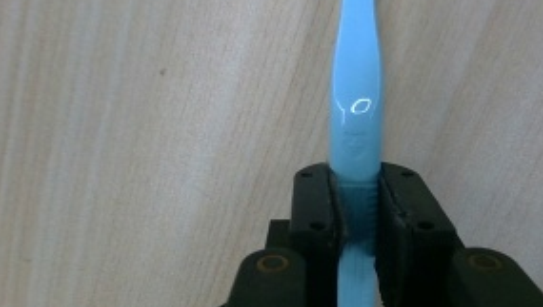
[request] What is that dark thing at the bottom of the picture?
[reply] It's a black two-fingered gripper.
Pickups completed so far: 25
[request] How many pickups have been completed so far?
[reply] 25 pickups have been completed so far.
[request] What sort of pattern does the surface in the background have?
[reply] It has a pale wood grain with fine streaks running along it.
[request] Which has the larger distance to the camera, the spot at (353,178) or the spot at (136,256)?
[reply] The spot at (136,256).
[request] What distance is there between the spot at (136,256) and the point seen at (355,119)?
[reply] 8.5 centimetres.
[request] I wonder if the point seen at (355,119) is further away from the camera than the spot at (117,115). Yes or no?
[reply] No.
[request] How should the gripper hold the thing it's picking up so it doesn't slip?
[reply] Grip it firmly but gently, keeping it centred between the two fingers.
